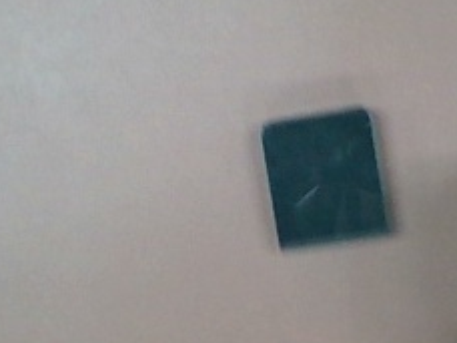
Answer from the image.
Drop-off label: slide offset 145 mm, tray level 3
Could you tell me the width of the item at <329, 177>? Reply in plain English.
Probably around 2.9 in.
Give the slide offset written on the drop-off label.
145 mm
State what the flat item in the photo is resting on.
The flat item is resting on a plain, pale pinkish-grey surface.
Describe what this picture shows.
A dark blue-green, roughly rectangular object with light streaks on it lies on a plain, pale surface.
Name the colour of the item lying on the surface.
Dark teal
